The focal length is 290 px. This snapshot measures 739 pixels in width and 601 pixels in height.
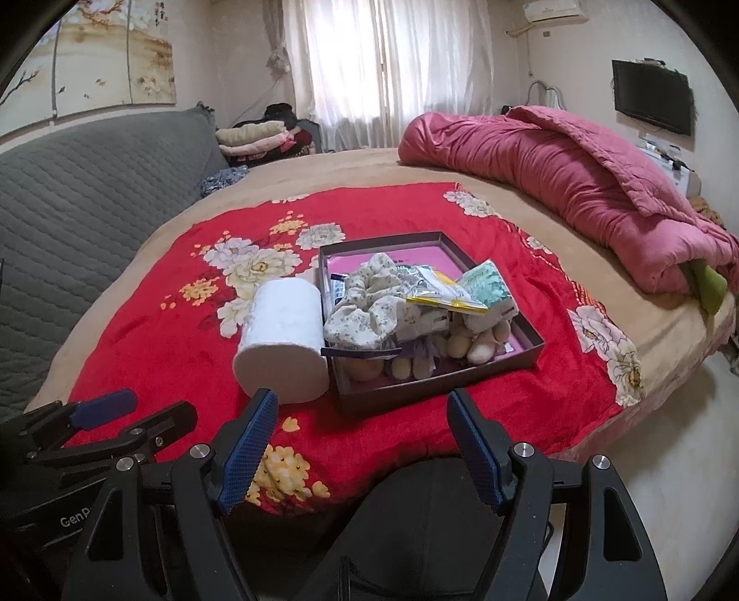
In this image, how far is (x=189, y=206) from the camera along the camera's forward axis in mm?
1144

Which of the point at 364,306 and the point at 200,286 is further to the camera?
the point at 200,286

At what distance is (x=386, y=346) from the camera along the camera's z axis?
0.252m

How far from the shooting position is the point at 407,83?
213.0 centimetres

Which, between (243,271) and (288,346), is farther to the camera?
(243,271)

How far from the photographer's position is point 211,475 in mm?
67

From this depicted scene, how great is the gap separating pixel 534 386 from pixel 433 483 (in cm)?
14.5

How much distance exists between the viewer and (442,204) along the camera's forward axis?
0.693 m

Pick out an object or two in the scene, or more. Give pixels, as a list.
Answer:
- box [444, 386]

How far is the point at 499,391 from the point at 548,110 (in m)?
0.888

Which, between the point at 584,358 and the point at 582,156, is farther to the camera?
the point at 582,156

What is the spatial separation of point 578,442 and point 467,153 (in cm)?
106.3

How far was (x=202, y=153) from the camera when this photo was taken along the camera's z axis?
129.1cm

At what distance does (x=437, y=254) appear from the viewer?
477 mm

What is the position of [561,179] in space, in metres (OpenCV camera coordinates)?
(0.523, -0.365, 0.559)

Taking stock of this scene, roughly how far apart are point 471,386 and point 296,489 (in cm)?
18.9

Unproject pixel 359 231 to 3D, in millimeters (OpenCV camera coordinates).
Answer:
(-12, -184, 598)

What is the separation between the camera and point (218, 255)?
58.4 cm
